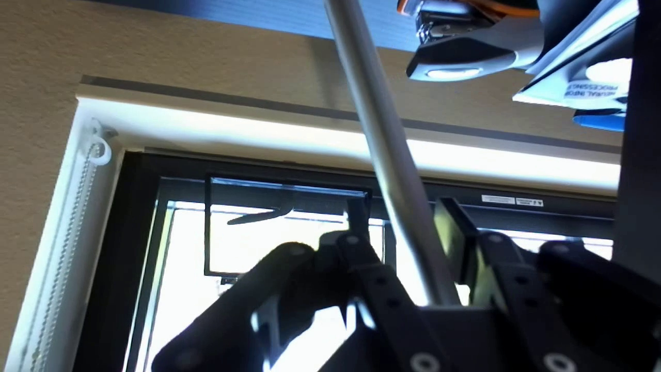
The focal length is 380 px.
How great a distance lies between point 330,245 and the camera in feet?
0.41

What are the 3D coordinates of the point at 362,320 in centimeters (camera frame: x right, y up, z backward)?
(0.7, -3.3, -9.4)

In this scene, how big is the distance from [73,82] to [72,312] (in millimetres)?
280

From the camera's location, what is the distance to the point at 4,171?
411mm

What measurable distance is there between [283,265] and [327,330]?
20.98 inches

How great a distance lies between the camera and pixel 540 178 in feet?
2.05

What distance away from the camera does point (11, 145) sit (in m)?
0.42

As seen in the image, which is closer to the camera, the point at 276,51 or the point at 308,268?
the point at 308,268

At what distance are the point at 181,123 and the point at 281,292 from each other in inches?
17.84

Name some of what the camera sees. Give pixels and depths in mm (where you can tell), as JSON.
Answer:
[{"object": "bar", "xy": [381, 129]}, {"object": "stapler", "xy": [465, 62], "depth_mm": 302}]

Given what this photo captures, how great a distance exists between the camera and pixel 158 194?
0.56 metres

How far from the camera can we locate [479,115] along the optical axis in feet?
1.79

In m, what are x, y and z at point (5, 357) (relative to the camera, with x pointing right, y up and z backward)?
(-0.311, -0.162, -0.361)

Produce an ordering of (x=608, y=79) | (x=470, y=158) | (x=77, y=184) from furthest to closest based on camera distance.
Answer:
(x=470, y=158) → (x=77, y=184) → (x=608, y=79)

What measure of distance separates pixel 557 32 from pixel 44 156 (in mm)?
557

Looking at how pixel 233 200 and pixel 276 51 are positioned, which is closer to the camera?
pixel 276 51

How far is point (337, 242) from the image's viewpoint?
5.01 inches

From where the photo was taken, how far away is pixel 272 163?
1.950ft
